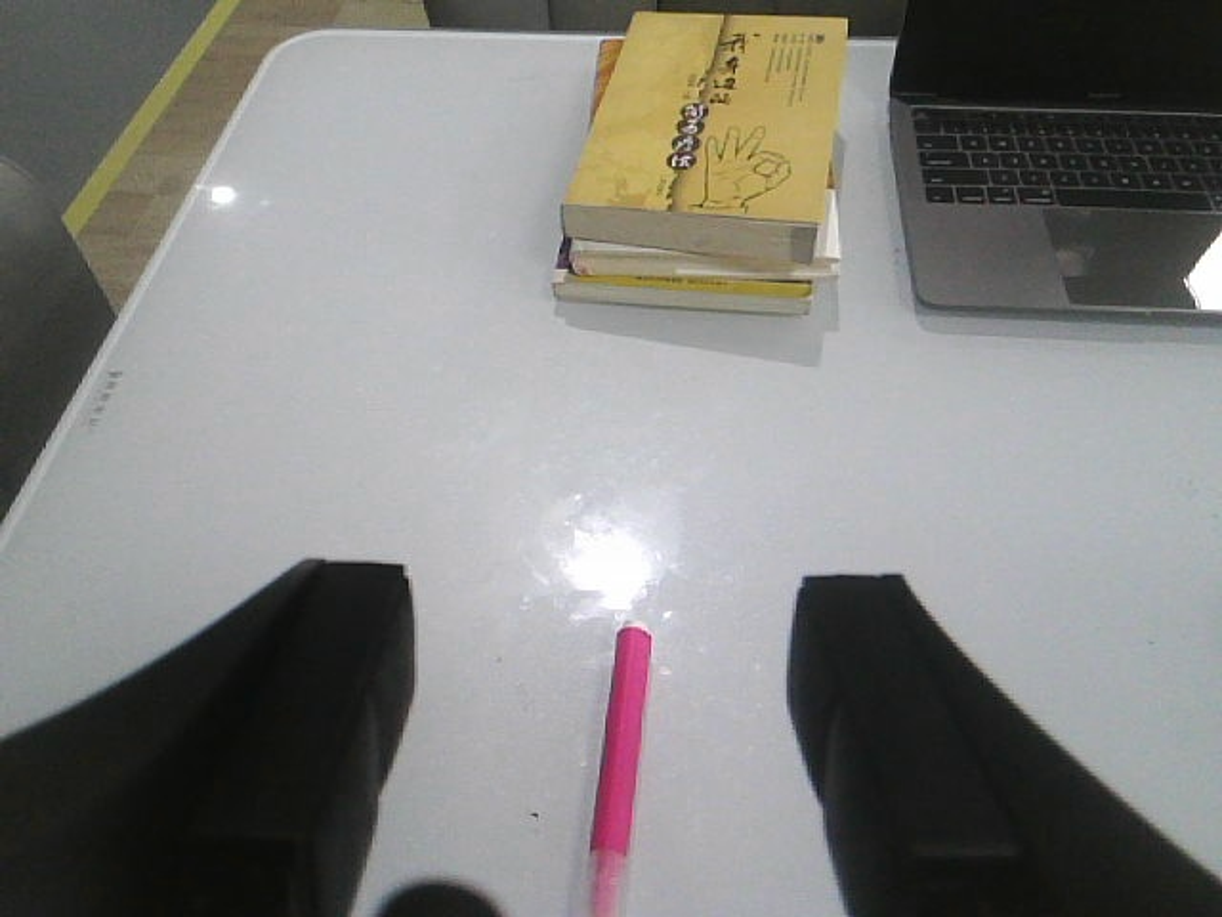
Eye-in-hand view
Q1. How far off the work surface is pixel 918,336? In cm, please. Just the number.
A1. 0.0

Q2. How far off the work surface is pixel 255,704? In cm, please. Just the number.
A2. 31.5

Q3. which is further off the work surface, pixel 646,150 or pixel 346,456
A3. pixel 646,150

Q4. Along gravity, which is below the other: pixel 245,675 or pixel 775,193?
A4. pixel 775,193

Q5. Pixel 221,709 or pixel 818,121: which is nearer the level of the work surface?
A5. pixel 818,121

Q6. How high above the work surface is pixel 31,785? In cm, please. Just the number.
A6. 33.1

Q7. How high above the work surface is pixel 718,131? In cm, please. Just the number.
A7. 6.5

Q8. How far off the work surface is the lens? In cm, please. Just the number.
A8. 40.0

